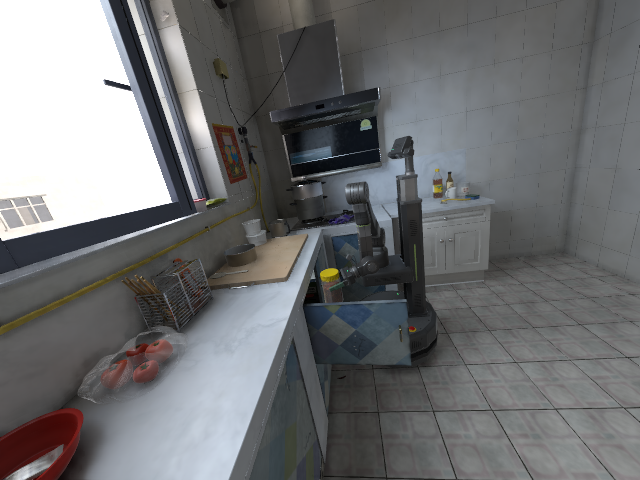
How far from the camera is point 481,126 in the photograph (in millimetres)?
2164

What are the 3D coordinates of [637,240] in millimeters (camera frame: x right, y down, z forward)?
(2393, 4, 1779)

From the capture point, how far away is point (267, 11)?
2.064 m

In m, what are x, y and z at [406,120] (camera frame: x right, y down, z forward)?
(0.811, -1.120, 2.213)

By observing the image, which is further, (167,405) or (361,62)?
(361,62)

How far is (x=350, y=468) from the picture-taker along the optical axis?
103.1cm

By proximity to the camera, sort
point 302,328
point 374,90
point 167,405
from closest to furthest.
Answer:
point 167,405 → point 302,328 → point 374,90

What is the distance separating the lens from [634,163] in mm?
1735

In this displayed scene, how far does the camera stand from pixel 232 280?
117.2cm

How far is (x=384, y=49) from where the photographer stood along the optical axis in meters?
2.060

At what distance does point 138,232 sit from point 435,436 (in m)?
1.589

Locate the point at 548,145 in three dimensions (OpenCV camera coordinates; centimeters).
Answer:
(208.6, -86.3, 215.5)

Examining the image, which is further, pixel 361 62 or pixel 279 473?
pixel 361 62

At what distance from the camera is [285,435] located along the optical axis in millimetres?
686

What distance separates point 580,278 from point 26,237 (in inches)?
129.35

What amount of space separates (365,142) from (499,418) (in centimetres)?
207.9

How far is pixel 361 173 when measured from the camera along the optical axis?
240.1 cm

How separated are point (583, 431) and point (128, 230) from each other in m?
2.028

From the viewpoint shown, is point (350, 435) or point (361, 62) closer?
point (350, 435)

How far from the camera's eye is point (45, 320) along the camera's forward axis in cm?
61.8

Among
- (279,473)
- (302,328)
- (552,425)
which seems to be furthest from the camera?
(552,425)

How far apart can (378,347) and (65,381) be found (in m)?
1.030

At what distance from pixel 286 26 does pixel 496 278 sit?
9.734 ft
